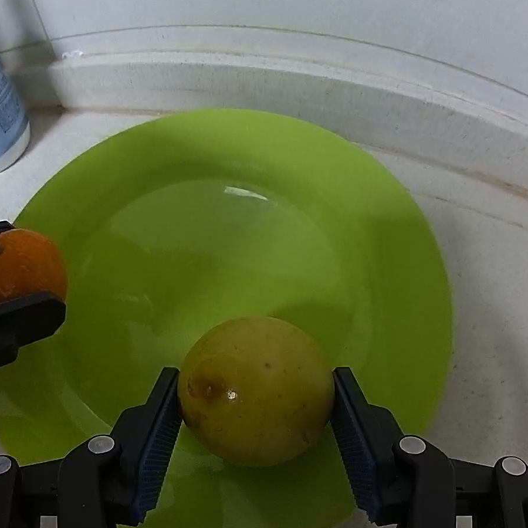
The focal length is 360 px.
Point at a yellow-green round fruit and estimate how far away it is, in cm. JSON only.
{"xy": [255, 381], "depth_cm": 9.1}
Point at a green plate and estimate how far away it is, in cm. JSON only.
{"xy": [190, 222], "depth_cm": 17.7}
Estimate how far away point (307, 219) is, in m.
0.173
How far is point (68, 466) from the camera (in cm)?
6.5
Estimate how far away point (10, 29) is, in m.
0.188
